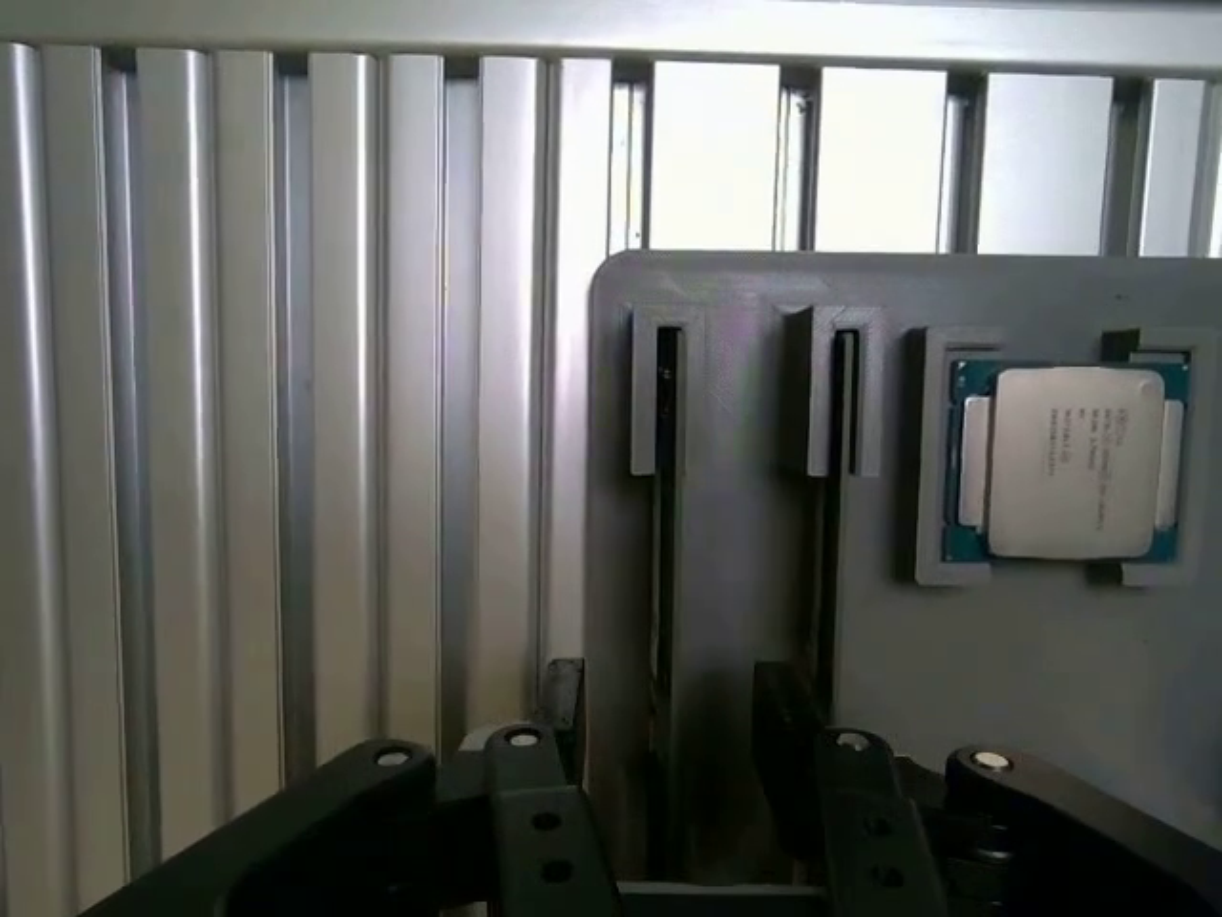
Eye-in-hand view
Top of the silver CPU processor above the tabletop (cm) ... 2.2
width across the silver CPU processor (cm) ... 4.9
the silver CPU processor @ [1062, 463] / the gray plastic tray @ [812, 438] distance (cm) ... 5.8
